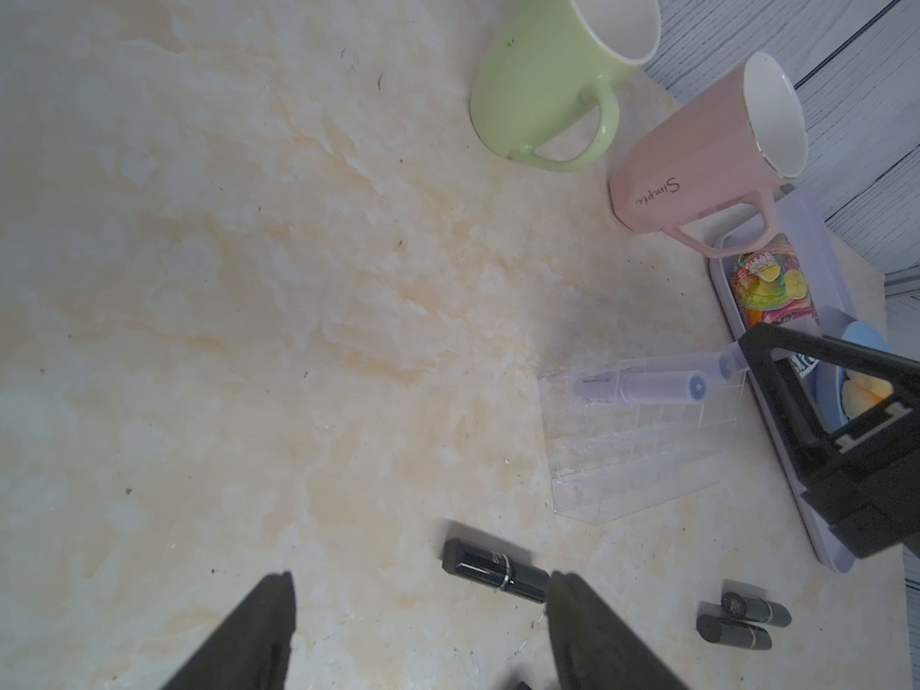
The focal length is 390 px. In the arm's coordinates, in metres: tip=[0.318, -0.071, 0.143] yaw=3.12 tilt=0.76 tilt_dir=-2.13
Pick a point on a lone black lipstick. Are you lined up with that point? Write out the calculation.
Lone black lipstick: at (495, 570)
Spot straight below the gripper: (306, 504)
Gap right in the picture ≈ 0.110 m
Gap up in the picture ≈ -0.041 m
Picture right, in the arm's axes = (cos(yaw), sin(yaw)) = (cos(3.12), sin(3.12)) = (-1.000, 0.022)
Picture up, in the arm's axes = (-sin(yaw), cos(yaw)) = (-0.022, -1.000)
Move = gap right * picture right + gap up * picture up = 0.110 * (-1.000, 0.022) + (-0.041) * (-0.022, -1.000) = (-0.109, 0.043) m
New position = tip + move = (0.318, -0.071) + (-0.109, 0.043) = (0.209, -0.028) m
Distance to move = sqrt((-0.109)^2 + 0.043^2) = 0.117 m
Lined up (within 0.02 m)? 0.117 >= 0.02, so no
